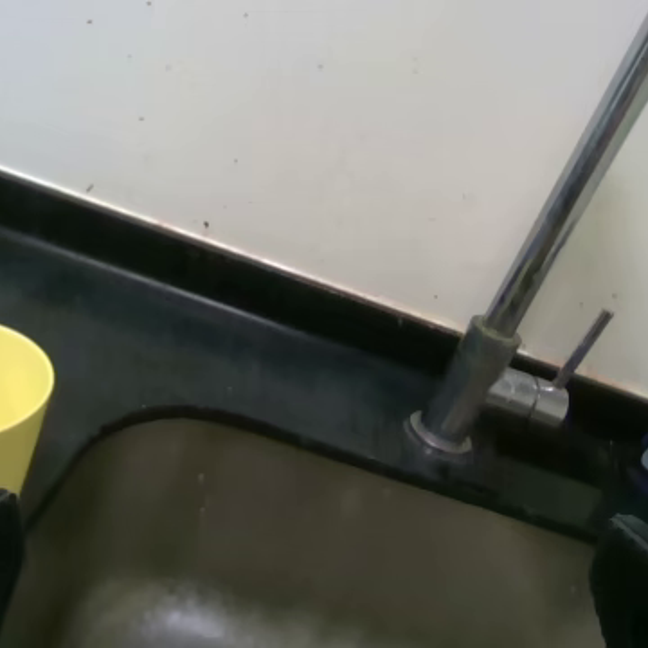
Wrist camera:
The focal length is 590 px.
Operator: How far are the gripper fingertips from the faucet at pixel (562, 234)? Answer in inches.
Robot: approx. 12.7 in
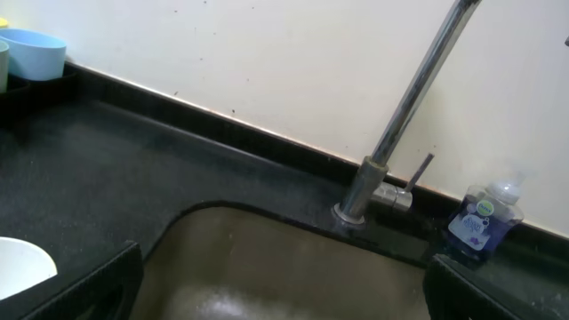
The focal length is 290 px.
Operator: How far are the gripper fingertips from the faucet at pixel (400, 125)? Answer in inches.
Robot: approx. 12.7 in
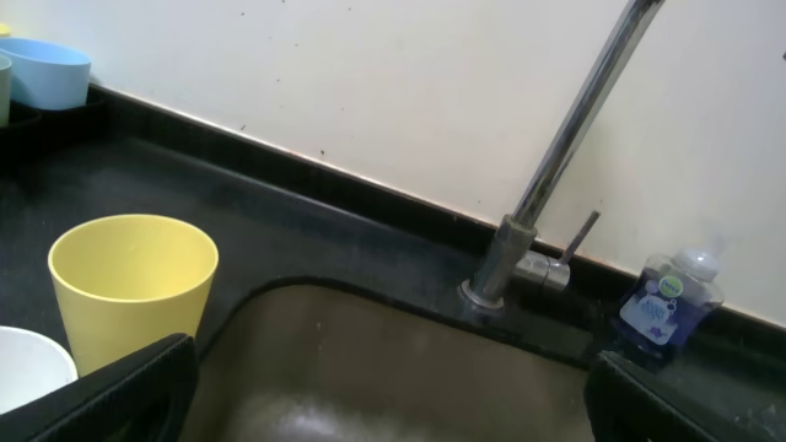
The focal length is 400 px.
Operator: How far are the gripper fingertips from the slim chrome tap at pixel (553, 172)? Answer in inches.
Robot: approx. 12.7 in
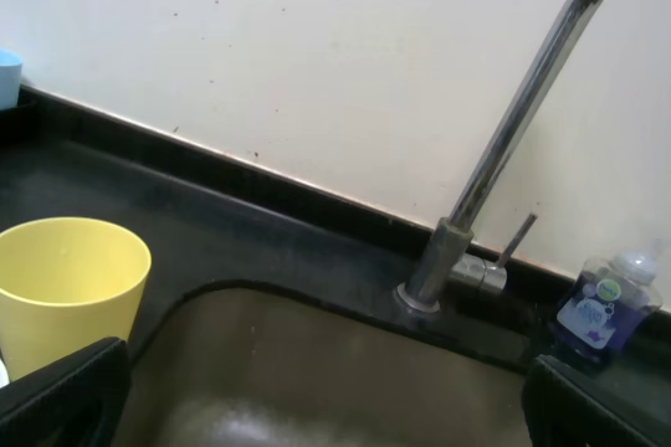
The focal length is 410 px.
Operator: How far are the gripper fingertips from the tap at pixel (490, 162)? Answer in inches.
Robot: approx. 12.6 in
